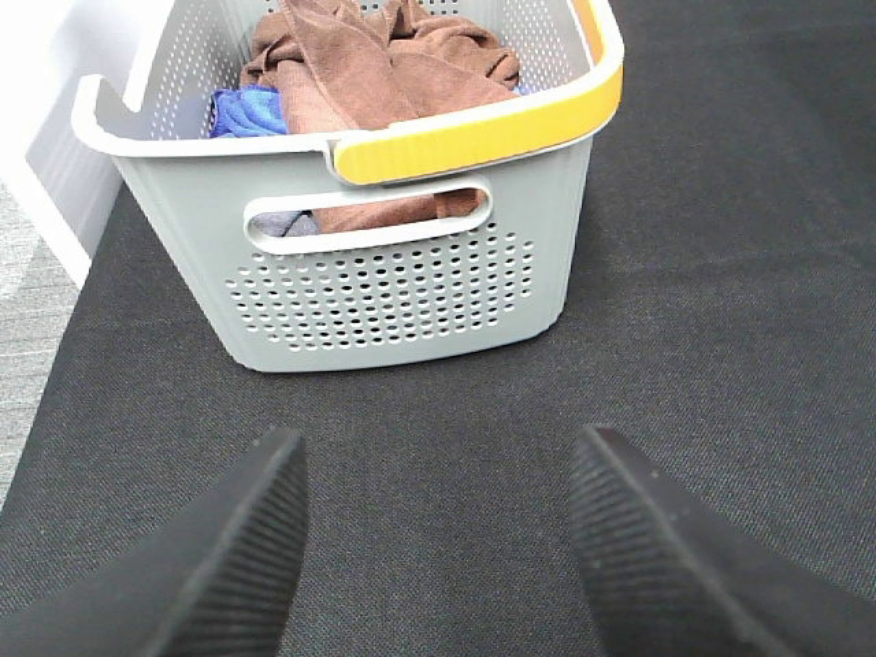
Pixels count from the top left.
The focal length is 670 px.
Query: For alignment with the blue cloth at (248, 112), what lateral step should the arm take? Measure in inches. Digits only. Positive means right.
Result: -5.2
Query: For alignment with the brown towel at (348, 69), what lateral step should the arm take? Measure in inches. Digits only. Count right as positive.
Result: -2.3
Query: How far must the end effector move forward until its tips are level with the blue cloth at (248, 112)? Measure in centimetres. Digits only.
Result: 41.8
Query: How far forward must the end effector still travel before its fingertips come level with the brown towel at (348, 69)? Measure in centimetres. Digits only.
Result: 43.3
